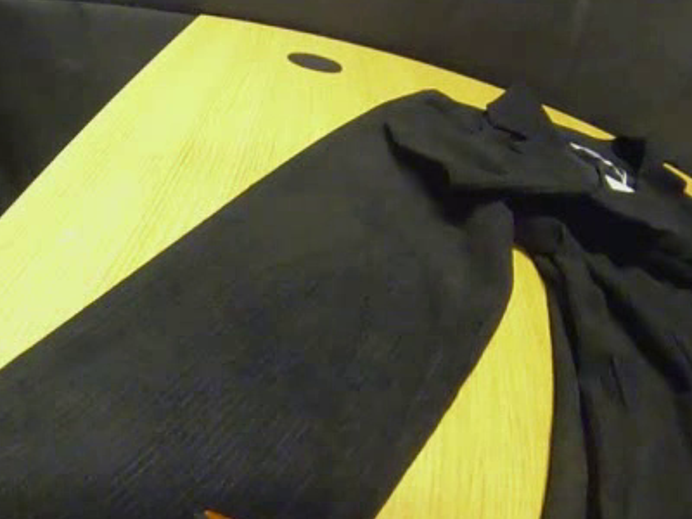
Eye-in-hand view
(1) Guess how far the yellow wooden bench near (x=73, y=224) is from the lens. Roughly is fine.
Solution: about 21 cm
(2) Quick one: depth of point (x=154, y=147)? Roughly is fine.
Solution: about 29 cm
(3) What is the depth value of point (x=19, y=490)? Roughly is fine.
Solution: about 11 cm
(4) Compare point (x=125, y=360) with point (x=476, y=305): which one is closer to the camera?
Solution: point (x=125, y=360)
